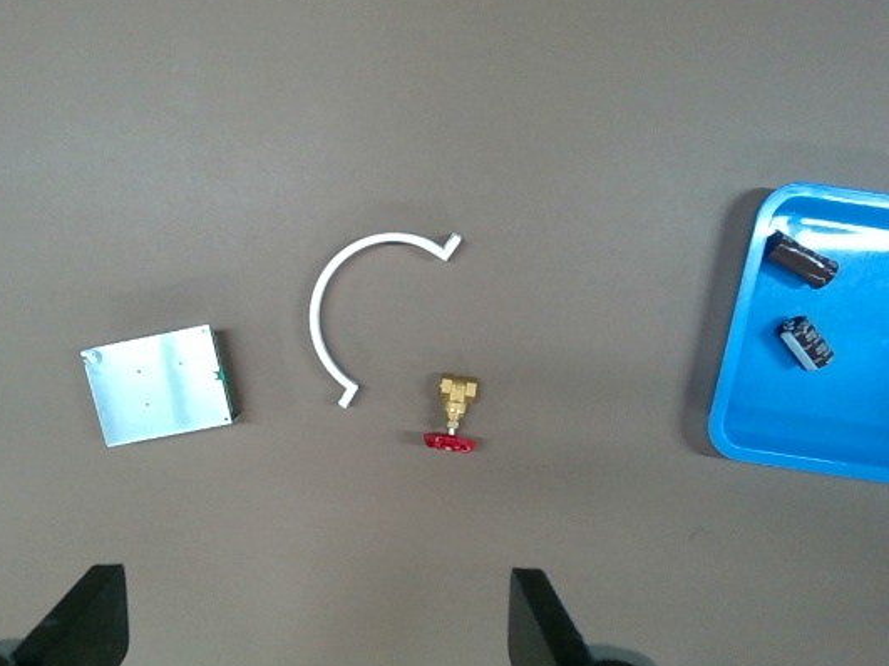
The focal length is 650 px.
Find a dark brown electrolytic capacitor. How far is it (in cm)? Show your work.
Pixel: (816, 268)
Opposite edges: (766, 242), (832, 279)
Size in pixels = sqrt((832 - 766)**2 + (279 - 242)**2) = 76 px
Physical size ~ 6.6 cm
Distance = focal length * physical size / size in pixels = 650 * 6.6 / 76 = 56.4 cm
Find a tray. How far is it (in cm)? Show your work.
Pixel: (779, 414)
Opposite edges: (796, 467), (836, 187)
Size in pixels = sqrt((836 - 796)**2 + (467 - 187)**2) = 283 px
Physical size ~ 26.3 cm
Distance = focal length * physical size / size in pixels = 650 * 26.3 / 283 = 60.4 cm
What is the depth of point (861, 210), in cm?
58.9
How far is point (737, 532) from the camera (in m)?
0.665
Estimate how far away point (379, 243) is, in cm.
63.3
